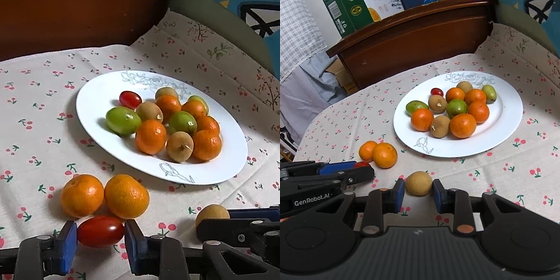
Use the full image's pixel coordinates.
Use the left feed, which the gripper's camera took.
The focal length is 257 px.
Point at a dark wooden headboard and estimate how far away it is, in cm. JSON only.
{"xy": [34, 6], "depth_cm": 32.7}
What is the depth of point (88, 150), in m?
0.240
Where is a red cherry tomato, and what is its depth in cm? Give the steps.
Location: (101, 231)
Endpoints: (100, 215), (100, 247)
Apparent span = 247 - 215 = 32 px
Physical span ≈ 2.0 cm
Distance = focal length * physical span / apparent span = 257 * 2.0 / 32 = 16.1 cm
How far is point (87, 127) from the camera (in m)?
0.238
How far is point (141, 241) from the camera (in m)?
0.113
